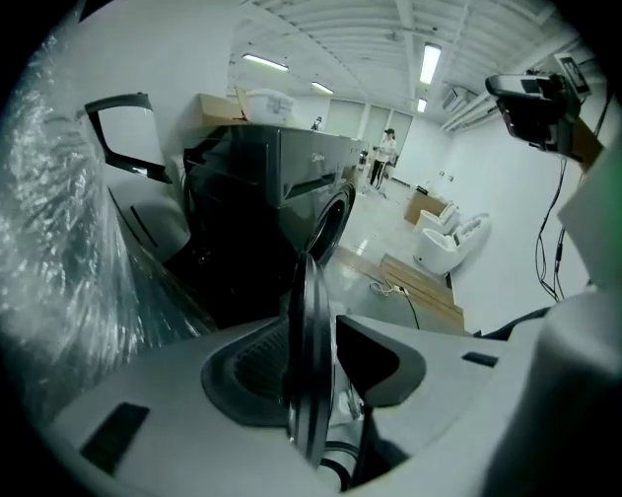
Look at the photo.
### Pick the farther one: the point at (364, 215) or the point at (298, 200).
[A] the point at (298, 200)
[B] the point at (364, 215)
[B]

### The point at (376, 115) and the point at (377, 213): which is further from the camera?
[A] the point at (377, 213)
[B] the point at (376, 115)
[B]

### Which sits in front relative to the camera, the point at (336, 181) or the point at (407, 176)?
[A] the point at (407, 176)
[B] the point at (336, 181)
[B]

### I'm wondering how far the point at (443, 250) is from the point at (364, 215).
[A] 4.4 feet
[B] 3.0 feet
[A]

